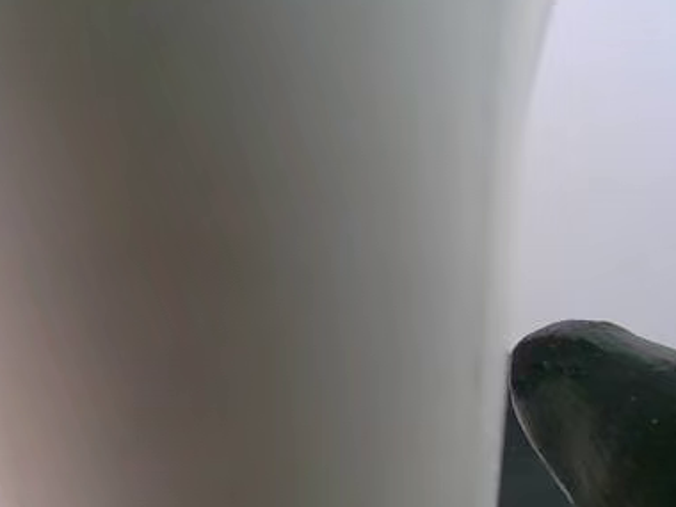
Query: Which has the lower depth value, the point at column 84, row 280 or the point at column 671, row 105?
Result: point at column 84, row 280
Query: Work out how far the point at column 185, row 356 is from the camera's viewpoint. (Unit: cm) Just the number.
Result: 4.8
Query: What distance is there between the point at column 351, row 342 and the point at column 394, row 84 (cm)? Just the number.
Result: 1.8
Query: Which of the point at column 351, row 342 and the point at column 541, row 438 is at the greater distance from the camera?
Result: point at column 541, row 438
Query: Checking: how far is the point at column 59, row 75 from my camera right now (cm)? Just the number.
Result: 4.1
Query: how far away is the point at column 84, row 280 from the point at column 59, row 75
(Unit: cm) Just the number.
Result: 1.3
